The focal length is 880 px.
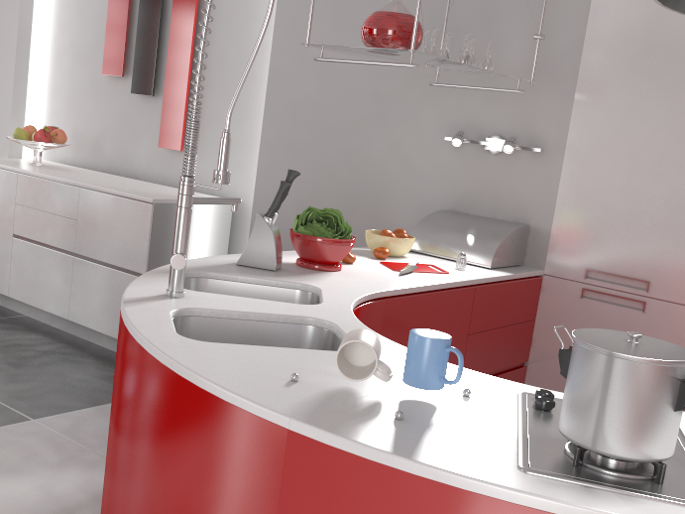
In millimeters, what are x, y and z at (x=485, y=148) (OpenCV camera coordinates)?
(615, -470, 3859)

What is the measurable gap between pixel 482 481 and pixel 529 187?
260 cm

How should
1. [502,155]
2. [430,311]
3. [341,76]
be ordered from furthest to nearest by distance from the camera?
[341,76]
[502,155]
[430,311]

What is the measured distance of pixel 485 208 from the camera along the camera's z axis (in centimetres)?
389

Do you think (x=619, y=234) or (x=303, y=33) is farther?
(x=303, y=33)

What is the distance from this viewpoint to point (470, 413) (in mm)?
1630

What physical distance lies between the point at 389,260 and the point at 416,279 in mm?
371

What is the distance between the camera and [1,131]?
6.01 metres

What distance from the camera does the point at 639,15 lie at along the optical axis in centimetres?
347

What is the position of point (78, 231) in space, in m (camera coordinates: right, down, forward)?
(-1.47, -0.14, 4.81)

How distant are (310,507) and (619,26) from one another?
2.70m

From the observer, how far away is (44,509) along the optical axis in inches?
112

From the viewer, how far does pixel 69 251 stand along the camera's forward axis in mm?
4887

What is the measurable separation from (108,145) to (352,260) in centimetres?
303

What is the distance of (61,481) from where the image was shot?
3071 mm

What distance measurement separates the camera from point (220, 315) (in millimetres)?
2175

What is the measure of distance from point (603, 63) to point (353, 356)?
2.29 m

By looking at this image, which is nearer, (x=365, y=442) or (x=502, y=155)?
(x=365, y=442)

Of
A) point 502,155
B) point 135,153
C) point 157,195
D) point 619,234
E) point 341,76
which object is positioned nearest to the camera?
point 619,234

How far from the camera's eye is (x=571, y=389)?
143cm

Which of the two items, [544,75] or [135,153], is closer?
[544,75]

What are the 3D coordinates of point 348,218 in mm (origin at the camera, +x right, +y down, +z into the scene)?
(27, -186, 4312)

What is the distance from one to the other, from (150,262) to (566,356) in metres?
3.33
